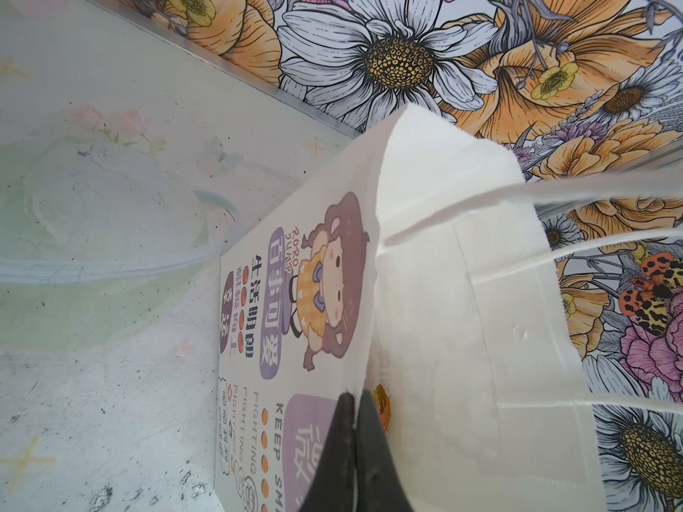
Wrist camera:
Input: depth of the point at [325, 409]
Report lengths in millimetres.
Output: Approximately 113 mm.
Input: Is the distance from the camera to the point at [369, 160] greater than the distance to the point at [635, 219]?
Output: No.
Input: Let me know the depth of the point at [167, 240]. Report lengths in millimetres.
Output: The depth is 316 mm.
